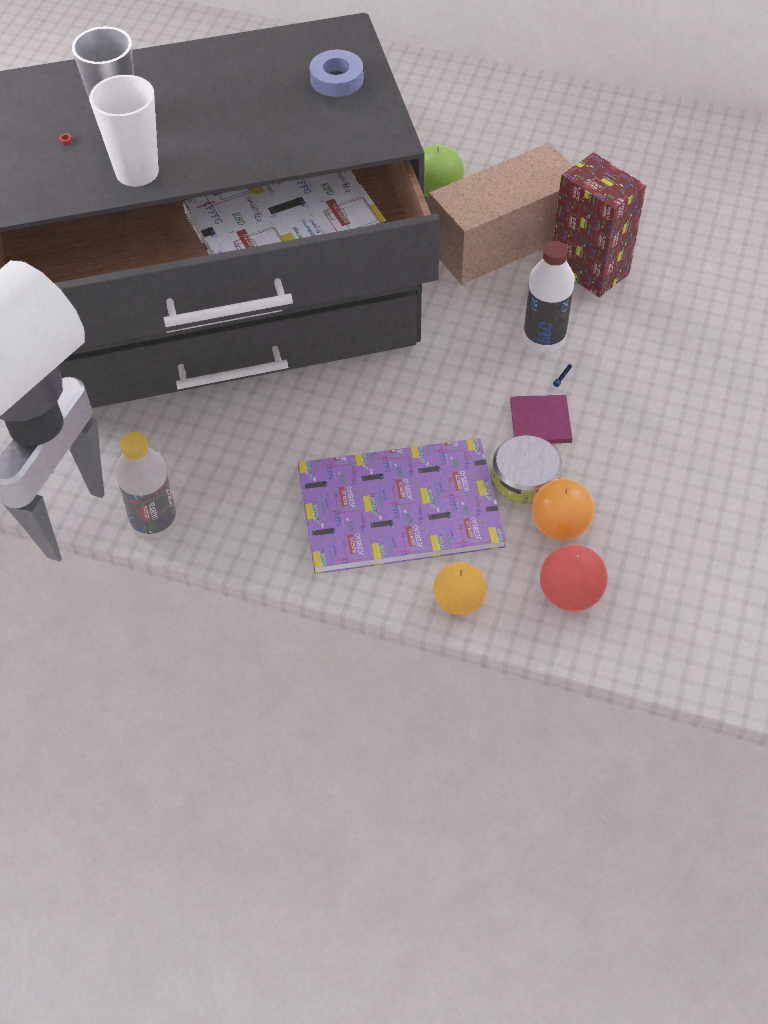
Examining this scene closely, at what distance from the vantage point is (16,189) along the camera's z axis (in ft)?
5.017

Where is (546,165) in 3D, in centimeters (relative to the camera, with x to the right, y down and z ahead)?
(22.2, -47.4, 186.9)

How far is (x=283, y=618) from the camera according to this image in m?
2.287

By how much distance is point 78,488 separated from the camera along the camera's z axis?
5.526ft

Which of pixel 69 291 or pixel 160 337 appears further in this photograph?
pixel 160 337

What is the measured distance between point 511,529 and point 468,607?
145 mm

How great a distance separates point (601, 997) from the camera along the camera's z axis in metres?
1.927

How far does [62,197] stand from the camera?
1.521 m

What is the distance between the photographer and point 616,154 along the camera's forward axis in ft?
6.658

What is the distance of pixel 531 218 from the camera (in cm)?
185.2

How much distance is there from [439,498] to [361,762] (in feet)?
2.100

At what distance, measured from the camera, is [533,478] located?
5.394 ft

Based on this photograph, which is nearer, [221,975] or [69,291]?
[69,291]

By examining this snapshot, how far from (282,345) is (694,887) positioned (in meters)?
1.005

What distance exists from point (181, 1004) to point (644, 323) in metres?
1.145

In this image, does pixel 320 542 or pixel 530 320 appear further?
pixel 530 320

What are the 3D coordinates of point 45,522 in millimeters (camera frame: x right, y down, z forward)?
(-346, 11, 1396)
